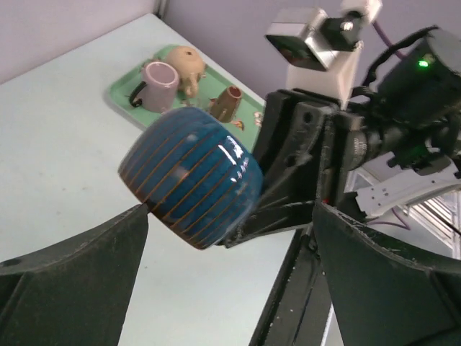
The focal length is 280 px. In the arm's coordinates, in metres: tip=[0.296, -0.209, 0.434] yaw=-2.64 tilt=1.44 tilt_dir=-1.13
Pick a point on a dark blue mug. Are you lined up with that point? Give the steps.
Dark blue mug: at (197, 179)
Where the gripper would land, going straight down: (137, 303)
Offset right in the picture ≈ -0.021 m (measured parallel to the ground, though from here the point appears right of the landing spot)
Offset up in the picture ≈ 0.008 m
Picture right, in the arm's axes = (cos(yaw), sin(yaw)) = (cos(-2.64), sin(-2.64)) = (-0.877, -0.481)
Picture up, in the arm's axes = (-sin(yaw), cos(yaw)) = (0.481, -0.877)
Move = offset right * picture right + offset up * picture up = -0.021 * (-0.877, -0.481) + 0.008 * (0.481, -0.877) = (0.022, 0.003) m
Goal = tip + move = (0.296, -0.209) + (0.022, 0.003) = (0.318, -0.206) m
Distance to move = sqrt(0.022^2 + 0.003^2) = 0.022 m
Lined up (within 0.02 m)? 0.022 >= 0.02, so no
